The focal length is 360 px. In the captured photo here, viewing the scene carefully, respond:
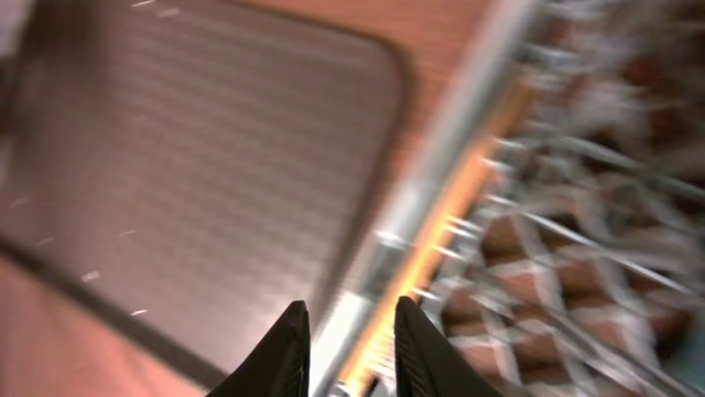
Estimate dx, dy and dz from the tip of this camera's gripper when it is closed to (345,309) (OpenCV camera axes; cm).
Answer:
(-0.3, 5.0, 17.3)

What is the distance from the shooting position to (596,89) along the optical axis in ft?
0.779

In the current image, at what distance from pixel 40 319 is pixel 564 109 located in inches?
19.34

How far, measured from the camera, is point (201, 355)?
29.4 centimetres

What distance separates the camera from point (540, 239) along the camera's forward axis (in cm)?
23.8

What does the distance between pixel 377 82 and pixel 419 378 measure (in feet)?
0.792

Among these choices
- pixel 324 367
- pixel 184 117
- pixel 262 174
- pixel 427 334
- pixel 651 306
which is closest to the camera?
pixel 427 334

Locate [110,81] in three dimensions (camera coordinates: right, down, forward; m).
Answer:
(-0.231, -0.112, 0.343)

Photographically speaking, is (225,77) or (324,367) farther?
(225,77)

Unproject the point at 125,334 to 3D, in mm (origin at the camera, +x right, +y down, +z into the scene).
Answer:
(-198, 122, 314)

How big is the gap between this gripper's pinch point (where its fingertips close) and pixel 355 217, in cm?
17.7

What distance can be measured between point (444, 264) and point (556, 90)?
0.467ft

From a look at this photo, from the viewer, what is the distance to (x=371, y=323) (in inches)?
10.31

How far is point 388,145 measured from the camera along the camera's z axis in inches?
10.61

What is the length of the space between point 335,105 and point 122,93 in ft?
0.702

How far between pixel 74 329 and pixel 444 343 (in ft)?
1.291

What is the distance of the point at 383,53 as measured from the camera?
272mm

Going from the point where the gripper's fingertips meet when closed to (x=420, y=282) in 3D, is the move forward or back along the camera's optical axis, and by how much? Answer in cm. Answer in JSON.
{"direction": "forward", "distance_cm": 16.1}

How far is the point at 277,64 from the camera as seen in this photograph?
29.8 centimetres

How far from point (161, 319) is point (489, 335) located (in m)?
0.265

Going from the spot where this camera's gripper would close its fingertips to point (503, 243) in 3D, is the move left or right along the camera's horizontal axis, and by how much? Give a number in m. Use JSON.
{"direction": "right", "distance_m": 0.106}

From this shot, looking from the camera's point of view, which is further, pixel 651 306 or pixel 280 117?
pixel 280 117

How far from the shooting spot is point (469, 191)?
253mm

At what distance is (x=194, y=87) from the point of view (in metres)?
0.317

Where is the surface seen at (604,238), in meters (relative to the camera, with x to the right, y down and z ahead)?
(0.163, 0.027, 0.227)

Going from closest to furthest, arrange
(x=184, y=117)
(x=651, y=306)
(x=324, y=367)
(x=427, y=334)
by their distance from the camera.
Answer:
(x=427, y=334) → (x=651, y=306) → (x=324, y=367) → (x=184, y=117)

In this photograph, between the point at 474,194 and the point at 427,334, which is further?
the point at 474,194
